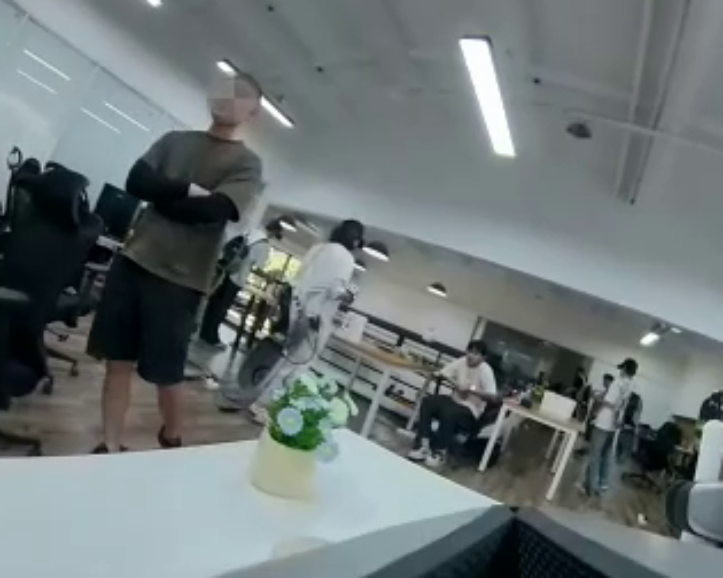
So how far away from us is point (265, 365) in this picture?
About 268 cm.
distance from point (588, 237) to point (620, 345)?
About 179 cm.
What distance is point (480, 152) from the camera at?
About 426 cm.
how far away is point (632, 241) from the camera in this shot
About 296 cm.
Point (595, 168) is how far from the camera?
About 318 cm.
